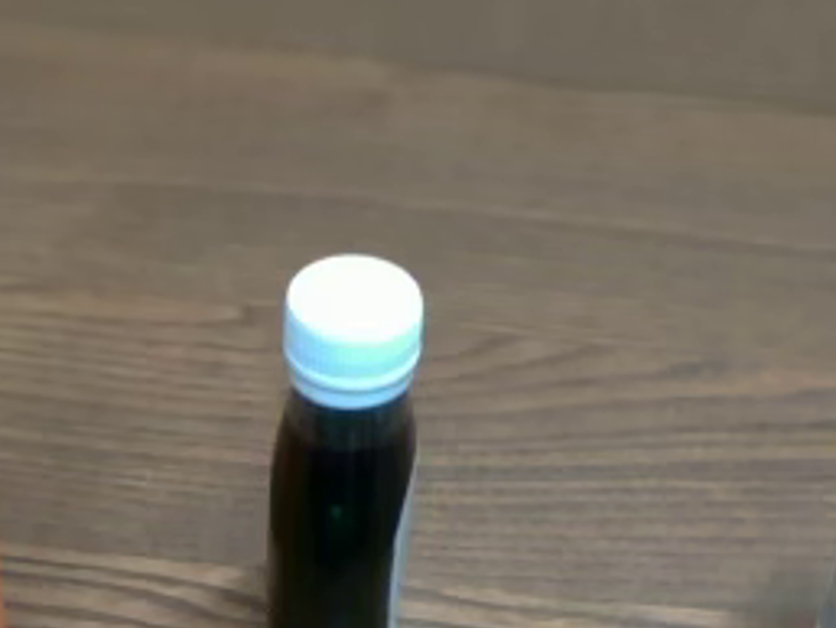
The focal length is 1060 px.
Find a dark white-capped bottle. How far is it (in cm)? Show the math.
Pixel: (352, 300)
Endpoints: (275, 473), (411, 482)
Apparent size = √((411 - 275)² + (482 - 473)²) = 136 px
Physical size ≈ 3.0 cm
Depth = focal length × physical size / apparent size = 1060 × 3.0 / 136 = 23.4 cm
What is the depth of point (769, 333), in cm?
41.7
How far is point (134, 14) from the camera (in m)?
0.60
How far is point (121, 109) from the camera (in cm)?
52.6
